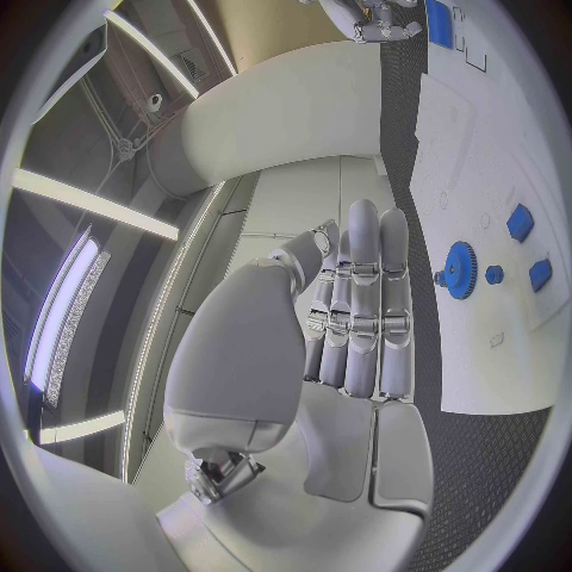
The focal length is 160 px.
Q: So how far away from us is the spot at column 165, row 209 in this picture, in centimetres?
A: 155.4
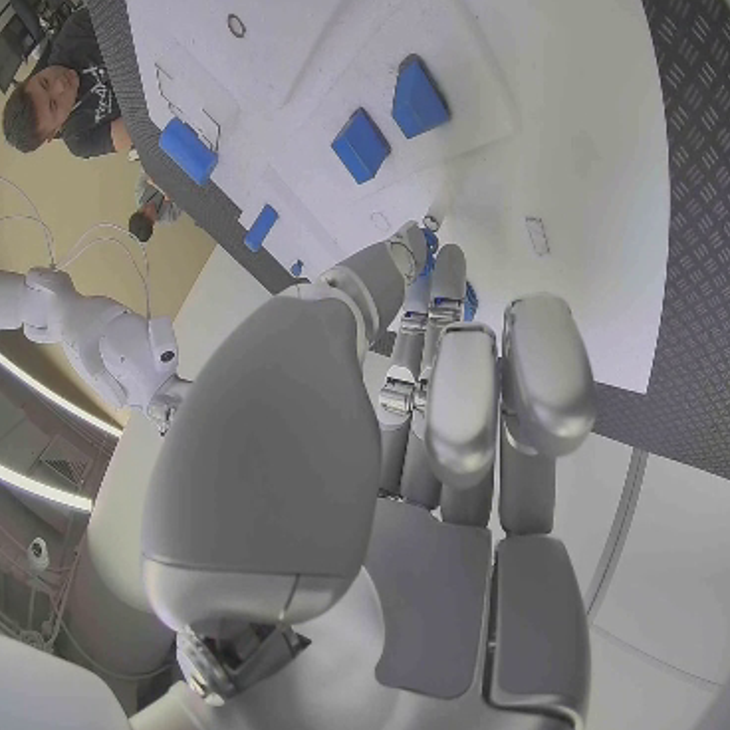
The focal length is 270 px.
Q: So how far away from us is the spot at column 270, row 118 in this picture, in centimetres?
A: 13.7
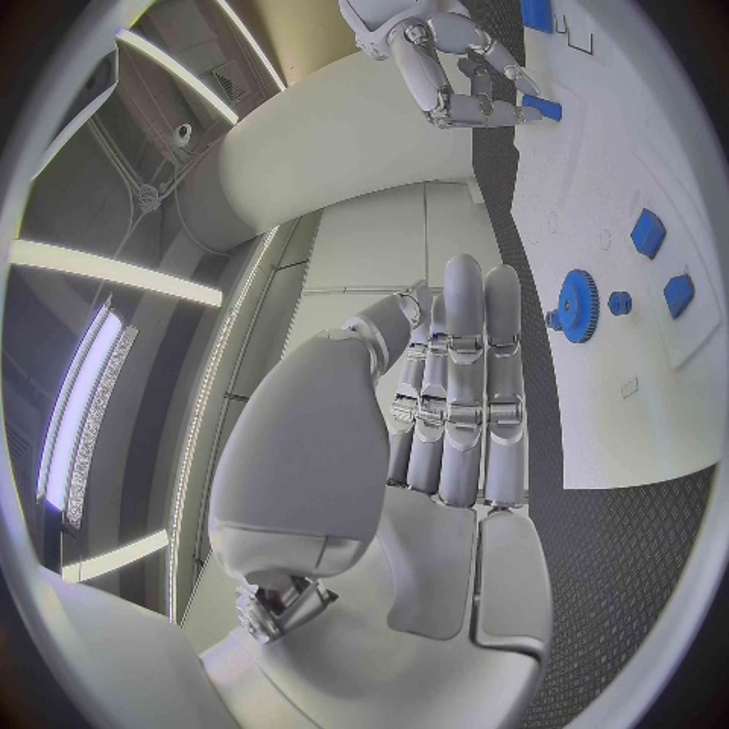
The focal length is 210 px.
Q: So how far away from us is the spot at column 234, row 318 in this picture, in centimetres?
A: 153.2
